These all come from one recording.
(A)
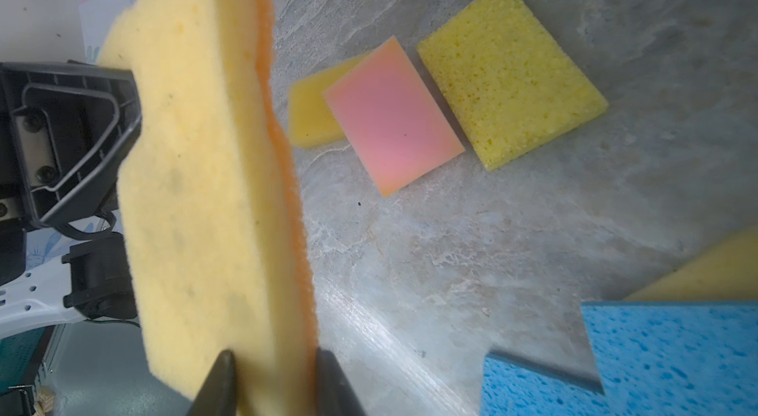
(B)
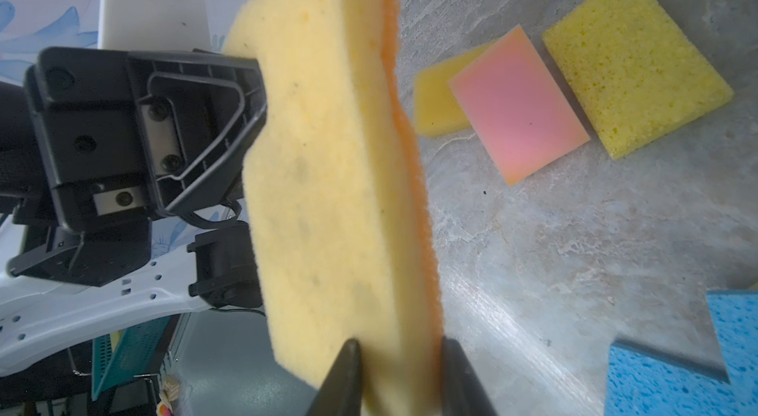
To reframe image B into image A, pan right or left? right
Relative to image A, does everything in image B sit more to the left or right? right
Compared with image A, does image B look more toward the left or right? left
